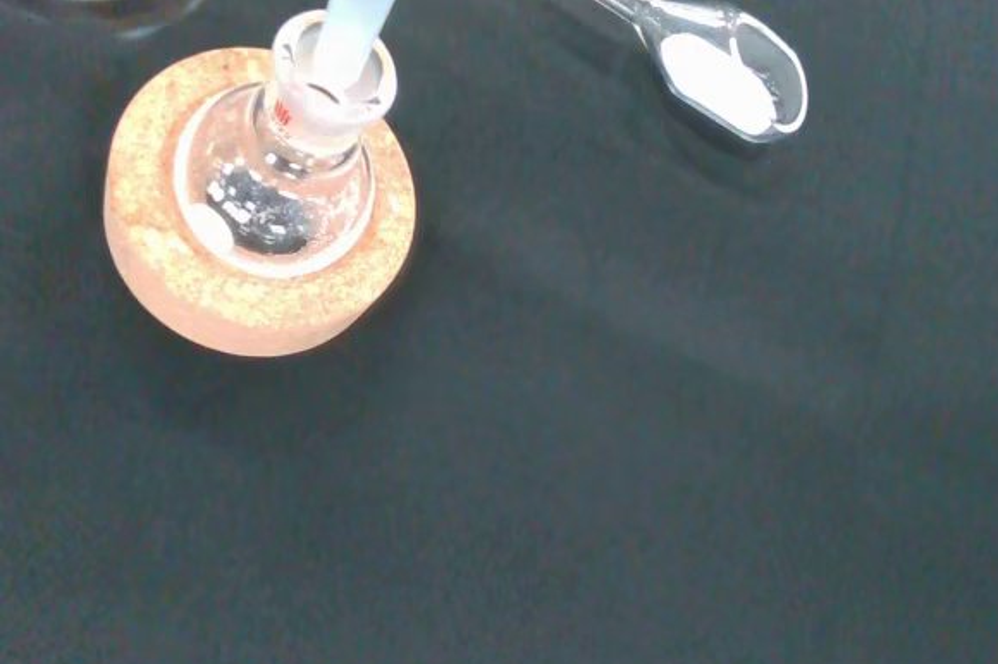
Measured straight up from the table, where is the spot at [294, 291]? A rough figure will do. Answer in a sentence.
It's 1 inch up.
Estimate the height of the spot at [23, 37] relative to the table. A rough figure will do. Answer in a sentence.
Its height is 0 inches.
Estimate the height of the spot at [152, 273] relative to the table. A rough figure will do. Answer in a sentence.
It's 1 inch up.
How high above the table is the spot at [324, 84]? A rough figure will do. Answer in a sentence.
It's 4 inches up.
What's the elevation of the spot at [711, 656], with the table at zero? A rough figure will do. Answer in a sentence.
Its height is 0 inches.
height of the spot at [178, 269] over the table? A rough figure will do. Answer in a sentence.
It's 1 inch up.
